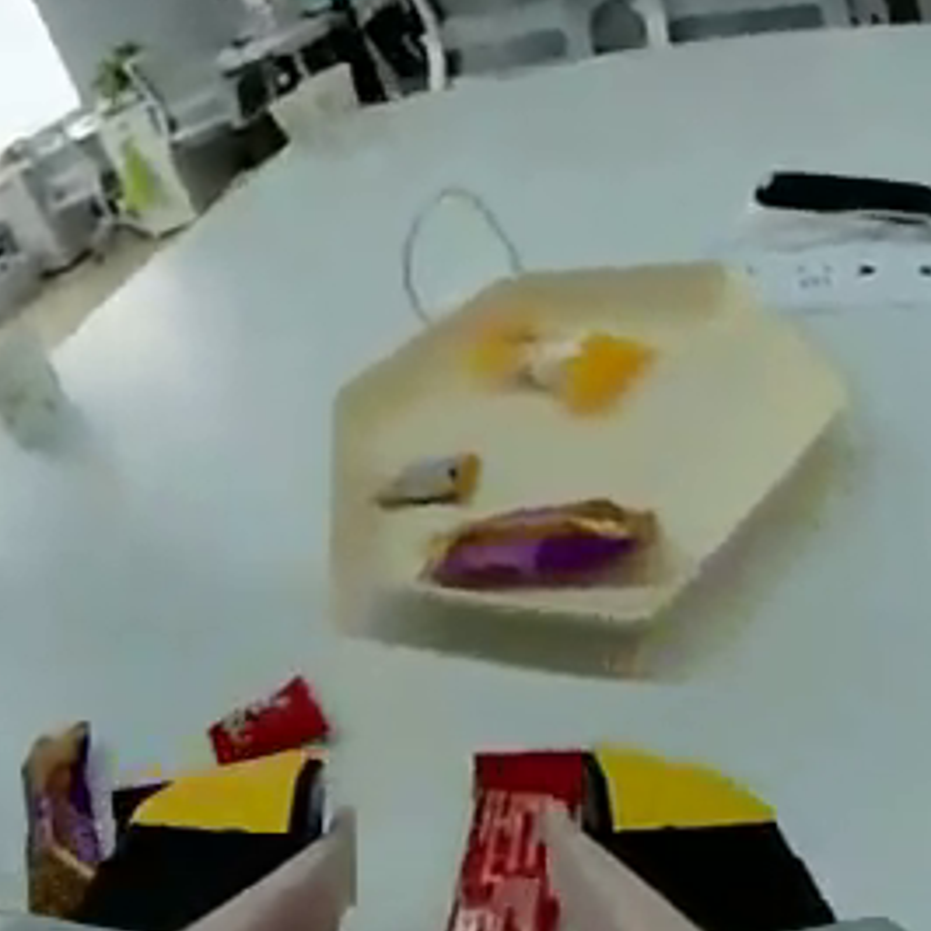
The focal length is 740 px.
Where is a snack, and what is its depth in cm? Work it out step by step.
Location: (586, 540)
Edges: (430, 556), (653, 536)
Apparent span = √((653 - 430)² + (556 - 536)²) = 224 px
True span ≈ 7.6 cm
Depth = focal length · true span / apparent span = 740 · 7.6 / 224 = 25.1 cm
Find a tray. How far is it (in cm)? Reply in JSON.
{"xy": [740, 400], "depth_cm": 28.3}
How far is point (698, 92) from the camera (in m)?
0.629
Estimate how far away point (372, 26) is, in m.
3.558
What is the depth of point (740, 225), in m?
0.410
